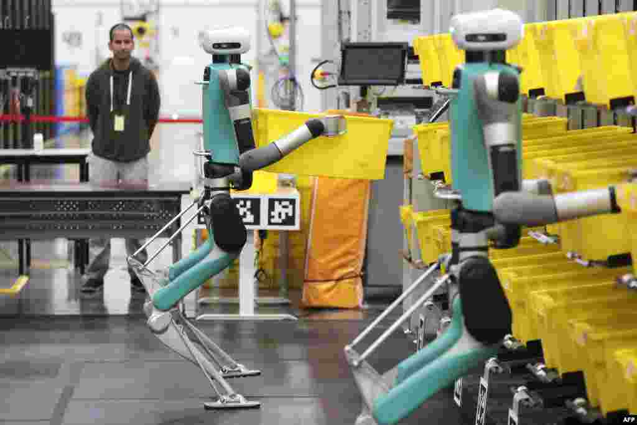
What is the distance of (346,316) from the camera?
13.0m

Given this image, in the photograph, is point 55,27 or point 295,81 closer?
point 295,81

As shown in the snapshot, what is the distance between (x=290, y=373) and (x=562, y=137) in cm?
317

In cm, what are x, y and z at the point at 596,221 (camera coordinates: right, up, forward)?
(85, -3, 586)

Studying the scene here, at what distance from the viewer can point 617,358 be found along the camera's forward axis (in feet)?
18.6

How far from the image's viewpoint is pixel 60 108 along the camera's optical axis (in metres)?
39.4

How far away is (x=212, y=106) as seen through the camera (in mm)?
9077

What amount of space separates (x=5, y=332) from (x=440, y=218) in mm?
4028

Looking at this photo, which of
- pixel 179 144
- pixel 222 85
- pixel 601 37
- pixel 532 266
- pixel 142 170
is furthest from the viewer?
pixel 179 144

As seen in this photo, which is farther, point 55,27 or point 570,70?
point 55,27

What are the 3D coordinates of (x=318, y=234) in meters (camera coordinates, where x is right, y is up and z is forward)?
(0.00, -0.16, 13.31)

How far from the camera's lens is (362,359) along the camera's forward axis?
21.5 ft

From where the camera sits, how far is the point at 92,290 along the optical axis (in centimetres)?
1418

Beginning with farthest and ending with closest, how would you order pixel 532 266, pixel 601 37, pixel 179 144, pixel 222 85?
pixel 179 144 > pixel 222 85 > pixel 532 266 > pixel 601 37

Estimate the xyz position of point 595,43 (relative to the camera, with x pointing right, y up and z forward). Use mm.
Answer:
(842, 512, 5842)

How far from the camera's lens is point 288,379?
408 inches

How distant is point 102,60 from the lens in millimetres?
36132

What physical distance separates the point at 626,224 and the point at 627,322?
0.50m

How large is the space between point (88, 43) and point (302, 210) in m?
26.8

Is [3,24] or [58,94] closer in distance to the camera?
[3,24]

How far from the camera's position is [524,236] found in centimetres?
821

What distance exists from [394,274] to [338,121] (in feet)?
14.8

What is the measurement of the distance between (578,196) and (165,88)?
33309 mm
